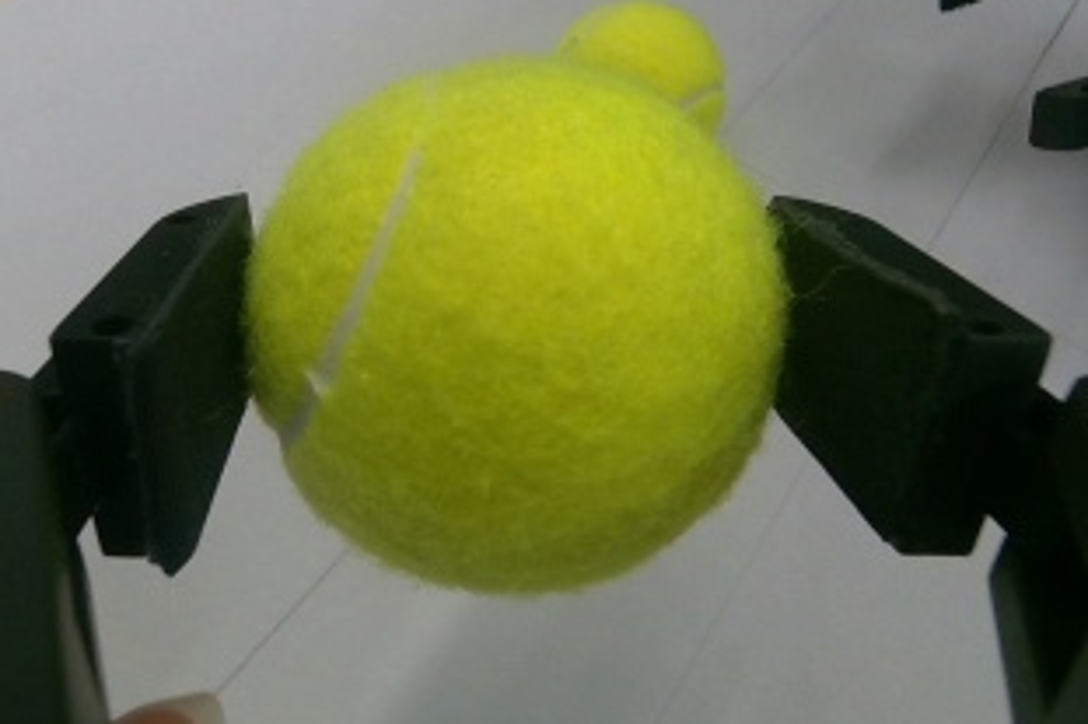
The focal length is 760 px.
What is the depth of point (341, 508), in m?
0.090
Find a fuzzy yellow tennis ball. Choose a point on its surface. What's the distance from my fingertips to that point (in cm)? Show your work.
Where the fingertips would meet: pixel (491, 282), depth ≈ 10.8 cm
Fuzzy yellow tennis ball: pixel (519, 320), depth ≈ 7.9 cm
Ahead = object depth - fingertip depth = 7.9 - 10.8 = -2.9 cm
Right of the fingertips ≈ 0.2 cm
Down from the fingertips ≈ 0.5 cm
Distance = √(ahead² + right² + down²) = √((-2.9)² + 0.2² + 0.5²) = 2.9 cm
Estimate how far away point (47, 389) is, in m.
0.078
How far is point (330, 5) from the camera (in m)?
0.357
